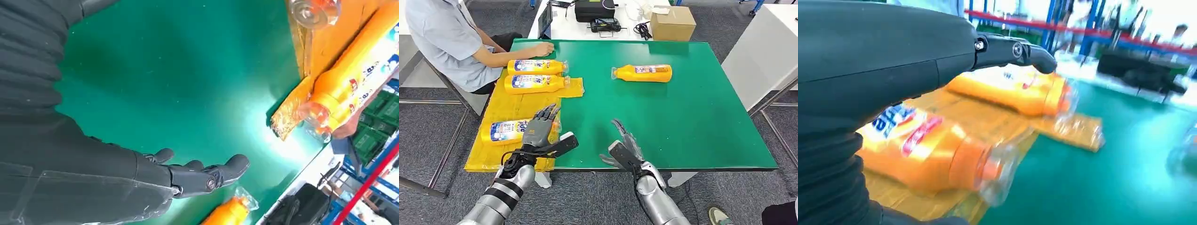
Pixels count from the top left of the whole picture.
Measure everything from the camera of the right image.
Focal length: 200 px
> What's the distance from my viewpoint to the point at x=1160, y=83? Tell me briefly.
Roughly 72.6 cm from the viewpoint.
